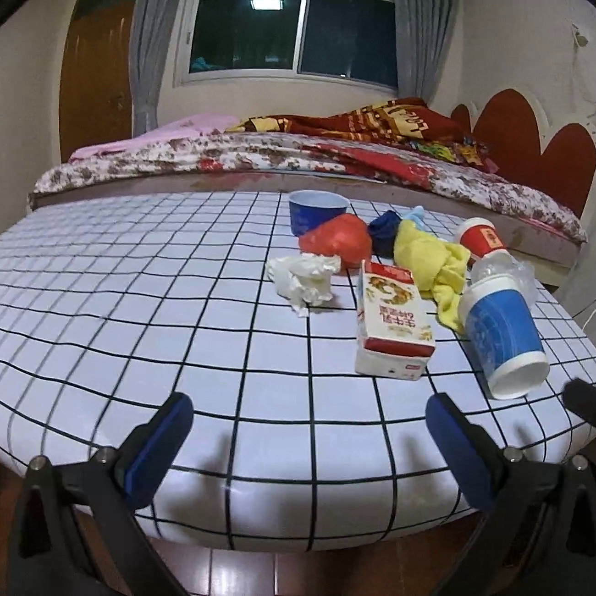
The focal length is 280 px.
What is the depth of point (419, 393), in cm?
18.2
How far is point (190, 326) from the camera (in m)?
0.214
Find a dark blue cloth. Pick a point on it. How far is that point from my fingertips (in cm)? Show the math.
Where the fingertips would meet: at (305, 385), depth ≈ 13.1 cm
Dark blue cloth: at (382, 230), depth ≈ 31.2 cm
Forward = object depth − fingertip depth = 31.2 − 13.1 = 18.1 cm
Right of the fingertips ≈ 9.0 cm
Down from the fingertips ≈ -13.1 cm
Distance = √(forward² + right² + down²) = √(18.1² + 9.0² + (-13.1)²) = 24.1 cm
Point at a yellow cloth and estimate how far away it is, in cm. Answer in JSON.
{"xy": [438, 263], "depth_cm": 24.7}
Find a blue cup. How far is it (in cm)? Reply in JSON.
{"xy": [494, 313], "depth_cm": 17.9}
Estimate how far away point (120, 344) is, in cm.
18.7
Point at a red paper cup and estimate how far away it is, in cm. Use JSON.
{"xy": [476, 234], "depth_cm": 32.5}
